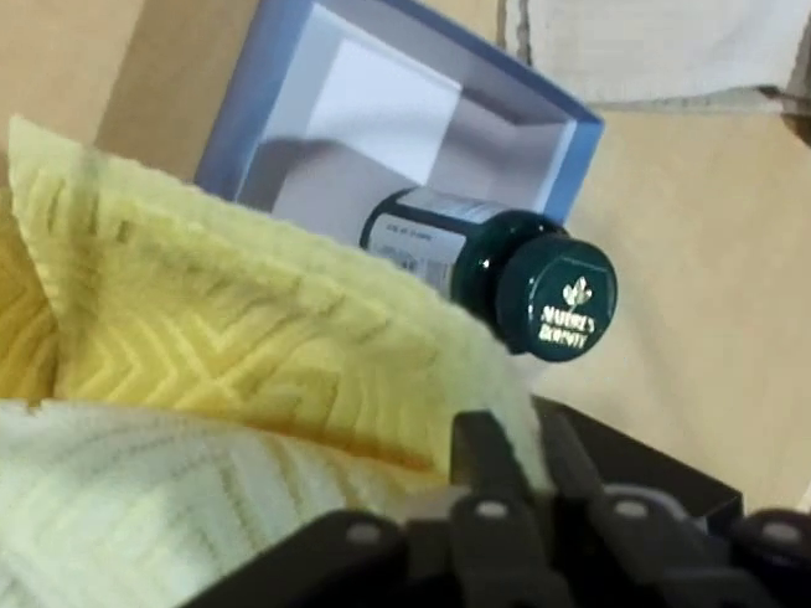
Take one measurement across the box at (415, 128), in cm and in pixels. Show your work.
Physical span ≈ 13.4 cm
Edge pixels: (238, 62), (578, 190)
Span in the image = √((578 - 238)² + (190 - 62)²) = 363 px
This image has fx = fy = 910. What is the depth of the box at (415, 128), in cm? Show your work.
Distance from the camera = focal length · physical span / span in the image = 910 · 13.4 / 363 = 33.6 cm
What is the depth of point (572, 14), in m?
0.38
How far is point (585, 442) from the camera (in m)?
0.40
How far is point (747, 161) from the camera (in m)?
0.45
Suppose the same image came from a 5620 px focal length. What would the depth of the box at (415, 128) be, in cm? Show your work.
Distance from the camera = focal length · physical span / span in the image = 5620 · 13.4 / 363 = 207.5 cm
